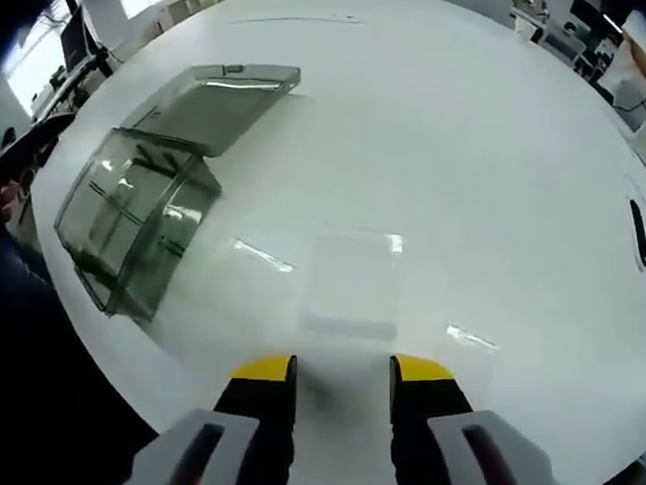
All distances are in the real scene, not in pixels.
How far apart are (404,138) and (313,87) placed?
0.359 feet

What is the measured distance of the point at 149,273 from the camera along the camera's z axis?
12.3 centimetres

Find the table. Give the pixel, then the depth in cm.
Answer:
[490, 139], 17.7 cm

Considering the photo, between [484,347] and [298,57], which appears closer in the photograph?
[484,347]

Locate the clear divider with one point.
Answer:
[353,281]

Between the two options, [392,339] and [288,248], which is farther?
[288,248]

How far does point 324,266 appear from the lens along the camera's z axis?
0.470ft

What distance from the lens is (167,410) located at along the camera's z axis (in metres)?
0.112

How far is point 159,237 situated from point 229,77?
187mm

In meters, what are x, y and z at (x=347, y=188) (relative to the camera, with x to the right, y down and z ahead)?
(0.016, -0.036, 0.162)

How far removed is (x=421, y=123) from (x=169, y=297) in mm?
241

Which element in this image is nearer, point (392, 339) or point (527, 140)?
point (392, 339)

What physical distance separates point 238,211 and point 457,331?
16.1cm

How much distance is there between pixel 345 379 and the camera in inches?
4.66

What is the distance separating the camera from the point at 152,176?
0.185 m

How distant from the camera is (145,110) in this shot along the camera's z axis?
186 mm

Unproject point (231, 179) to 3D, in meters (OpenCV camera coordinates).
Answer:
(-0.070, -0.048, 0.173)

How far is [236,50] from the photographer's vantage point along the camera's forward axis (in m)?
0.275

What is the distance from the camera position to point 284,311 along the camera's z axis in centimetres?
13.5
